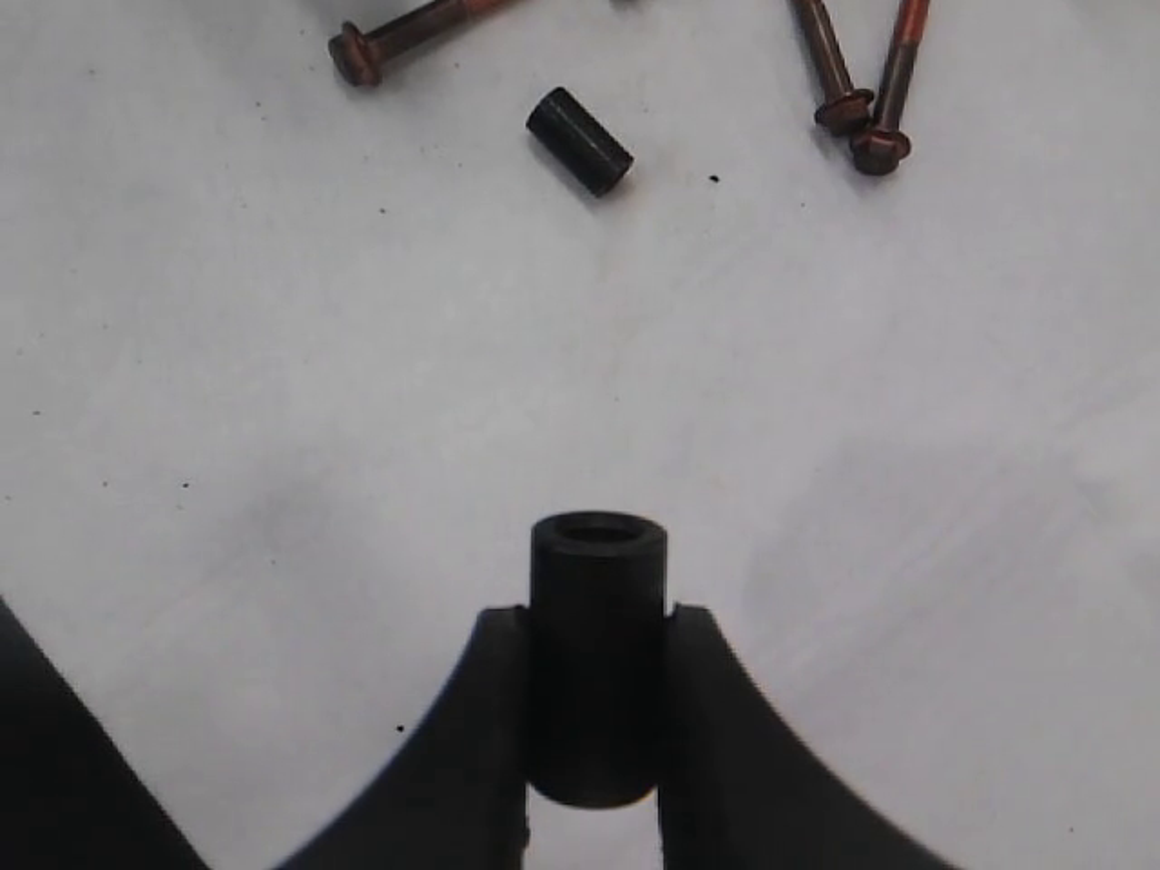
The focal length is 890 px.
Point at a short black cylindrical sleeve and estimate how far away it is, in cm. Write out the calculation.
Position in the image: (599, 566)
Endpoints: (592, 807), (600, 512)
Apparent size = sqrt((600 - 592)**2 + (807 - 512)**2) = 295 px
Real size ~ 3.7 cm
Distance = focal length * real size / apparent size = 890 * 3.7 / 295 = 11.2 cm
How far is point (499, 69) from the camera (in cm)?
31.0
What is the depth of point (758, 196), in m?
0.319
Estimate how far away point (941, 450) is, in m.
0.321
